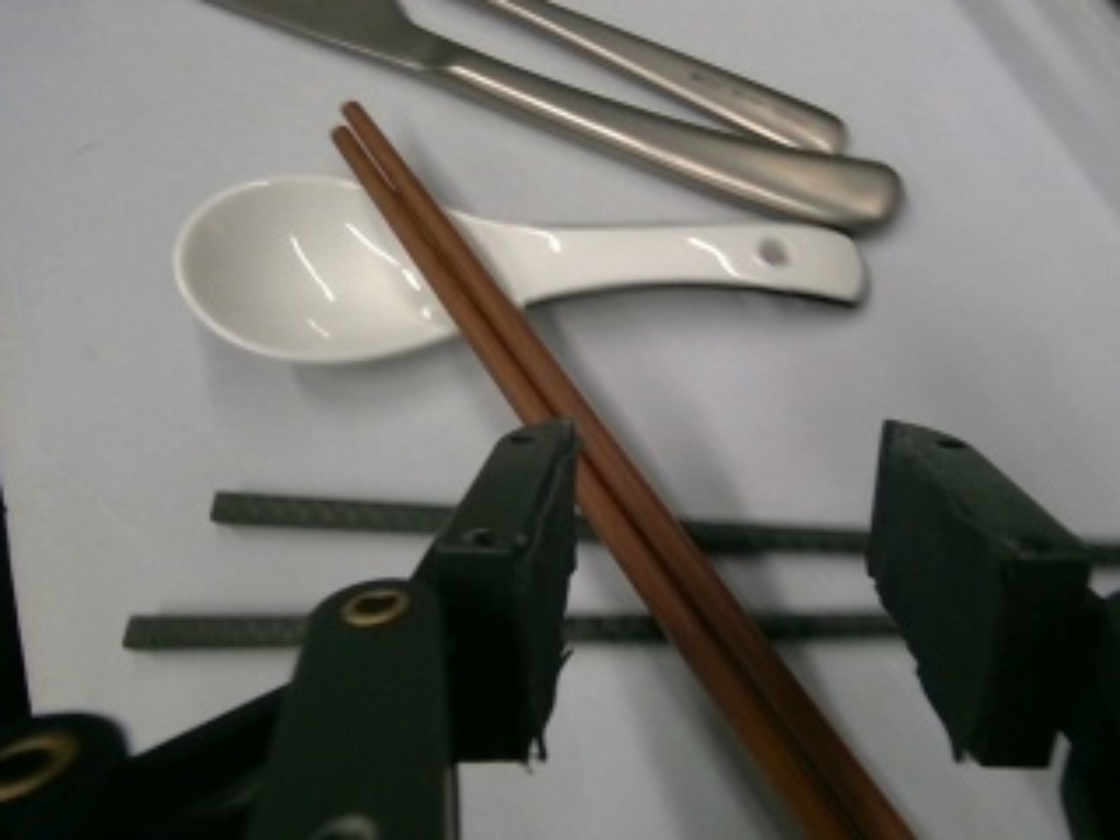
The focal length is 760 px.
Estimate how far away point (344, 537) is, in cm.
14.7
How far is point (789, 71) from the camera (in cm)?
17.7
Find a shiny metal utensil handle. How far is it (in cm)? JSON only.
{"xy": [834, 190], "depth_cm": 15.9}
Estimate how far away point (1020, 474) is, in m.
0.14
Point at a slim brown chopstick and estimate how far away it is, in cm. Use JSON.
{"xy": [817, 778], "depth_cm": 9.7}
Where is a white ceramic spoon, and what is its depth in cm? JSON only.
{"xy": [302, 285], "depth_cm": 15.3}
